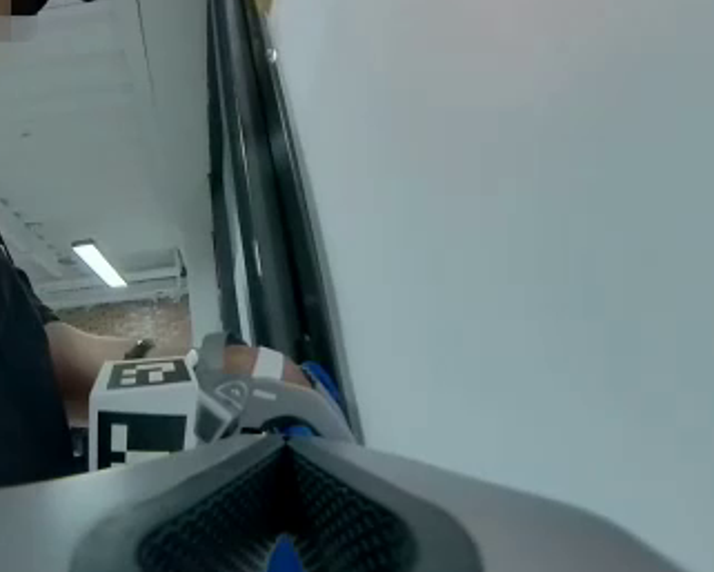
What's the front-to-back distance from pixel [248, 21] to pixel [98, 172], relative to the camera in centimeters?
146.1 centimetres
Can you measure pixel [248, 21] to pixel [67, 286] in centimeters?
468.0 centimetres
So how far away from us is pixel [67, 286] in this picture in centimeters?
343.5 centimetres
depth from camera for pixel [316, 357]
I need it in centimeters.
34.5 centimetres
